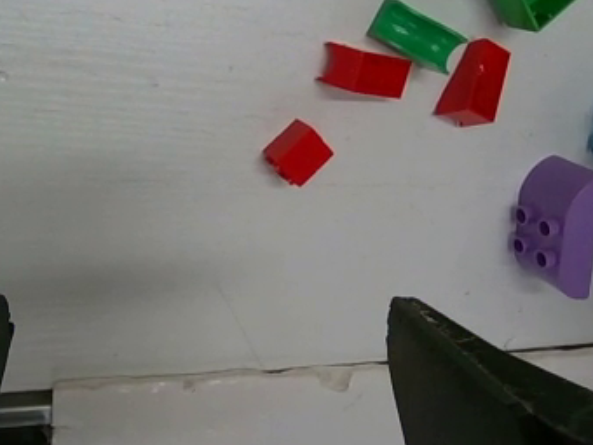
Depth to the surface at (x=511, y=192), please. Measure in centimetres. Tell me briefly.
The distance from the camera to the surface at (x=511, y=192) is 34.2cm.

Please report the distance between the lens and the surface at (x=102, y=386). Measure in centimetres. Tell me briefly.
Measured from the camera, the surface at (x=102, y=386) is 29.0cm away.

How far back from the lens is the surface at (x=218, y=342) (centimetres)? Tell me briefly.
Looking through the camera, the surface at (x=218, y=342) is about 30.8cm away.

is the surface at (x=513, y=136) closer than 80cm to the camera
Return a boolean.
true

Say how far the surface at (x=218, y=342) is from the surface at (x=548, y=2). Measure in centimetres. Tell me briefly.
Measured point to point, the surface at (x=218, y=342) and the surface at (x=548, y=2) are 19.9cm apart.

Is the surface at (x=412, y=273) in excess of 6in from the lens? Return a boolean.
true

